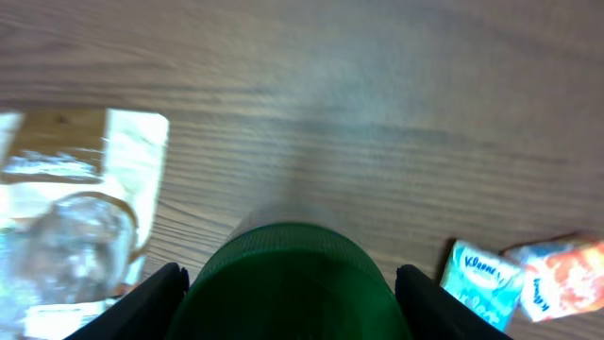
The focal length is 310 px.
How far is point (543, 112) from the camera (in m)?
0.26
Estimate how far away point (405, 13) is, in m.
0.25
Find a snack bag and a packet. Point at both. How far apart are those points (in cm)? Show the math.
Snack bag: pixel (562, 261), depth ≈ 24.6 cm
Packet: pixel (483, 279), depth ≈ 24.0 cm
Difference in the image plane ≈ 6.9 cm
Depth difference = 24.6 − 24.0 = 0.6 cm
Distance = √(difference in the image plane² + depth difference²) = √(6.9² + 0.6²) = 6.9 cm
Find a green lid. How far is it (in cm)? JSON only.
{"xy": [290, 283], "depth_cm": 7.2}
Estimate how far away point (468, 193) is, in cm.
26.7
